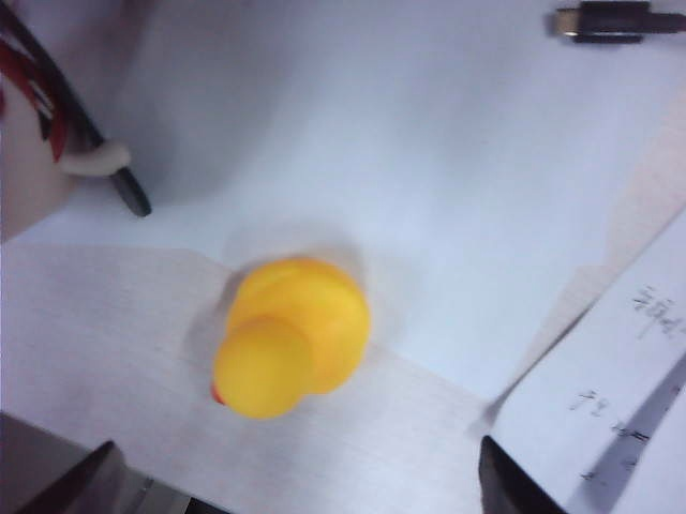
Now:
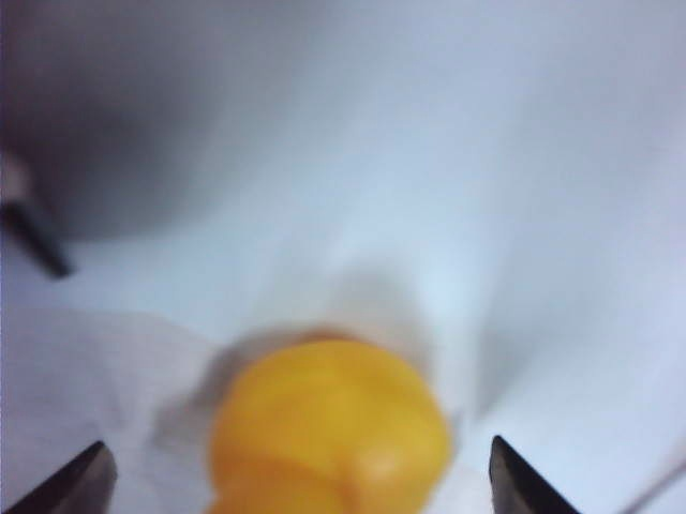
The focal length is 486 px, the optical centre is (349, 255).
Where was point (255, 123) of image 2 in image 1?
[254, 135]
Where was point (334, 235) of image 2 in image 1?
[301, 199]
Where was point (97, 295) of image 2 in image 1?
[161, 238]
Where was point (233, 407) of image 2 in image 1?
[239, 294]
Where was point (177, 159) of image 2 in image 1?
[210, 156]
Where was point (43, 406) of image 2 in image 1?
[124, 310]
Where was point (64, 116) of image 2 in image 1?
[149, 134]
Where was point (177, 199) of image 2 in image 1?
[210, 180]
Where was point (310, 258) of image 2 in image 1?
[286, 214]
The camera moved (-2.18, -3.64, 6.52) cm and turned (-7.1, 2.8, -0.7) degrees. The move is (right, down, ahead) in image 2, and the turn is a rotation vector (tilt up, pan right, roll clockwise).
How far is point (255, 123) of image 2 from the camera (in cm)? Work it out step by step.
Same point in image 1: (254, 135)
Lens distortion: small
With the camera's turn undone = (254, 135) rotated by (7.1, -2.8, 0.7) degrees = (227, 66)
Disparity in y = 66 - 123 = -57 px
Pixels from centre = 66 - 255 = -189 px
Depth = (focal length * move down - pixels from centre * move ahead) / disparity = (486 * (-3.64) - (-189) * 6.52) / (-57) = (-1769.04 - (-1232.28)) / (-57) = -536.76 / (-57) = 9.4 cm
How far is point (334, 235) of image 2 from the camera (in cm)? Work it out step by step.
Same point in image 1: (301, 199)
Lens distortion: small
With the camera's turn undone = (301, 199) rotated by (7.1, -2.8, 0.7) degrees = (277, 135)
Disparity in y = 135 - 235 = -100 px
Pixels from centre = 135 - 255 = -120 px
Depth = (focal length * move down - pixels from centre * move ahead) / disparity = (486 * (-3.64) - (-120) * 6.52) / (-100) = (-1769.04 - (-782.4)) / (-100) = -986.64 / (-100) = 9.9 cm
